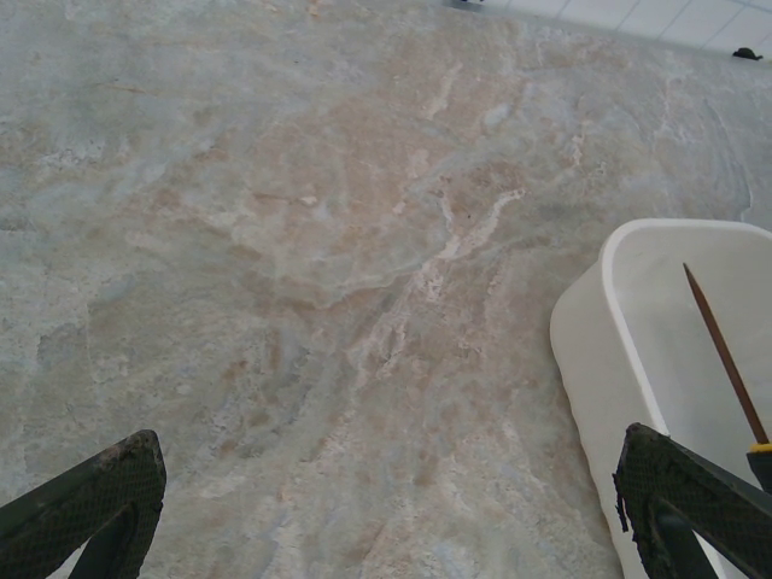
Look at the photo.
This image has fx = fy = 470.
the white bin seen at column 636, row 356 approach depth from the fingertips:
0.096 m
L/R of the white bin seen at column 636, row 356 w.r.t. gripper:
right
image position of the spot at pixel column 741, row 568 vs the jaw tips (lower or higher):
lower
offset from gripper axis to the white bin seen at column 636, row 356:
right: 0.106 m, down: 0.044 m
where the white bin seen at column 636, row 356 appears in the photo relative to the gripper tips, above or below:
above
